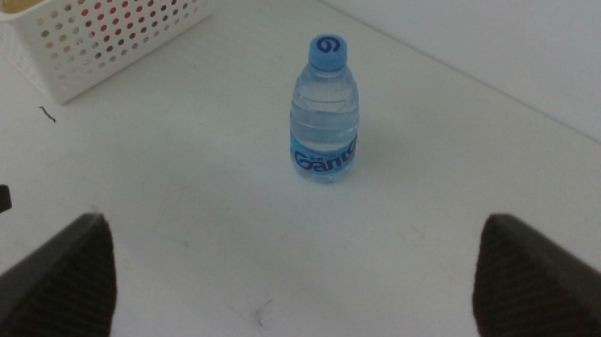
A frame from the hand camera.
Relative to the gripper, the bottle is on the right.
The along-axis distance from the fingertips to the bottle works out to 14.9 in.
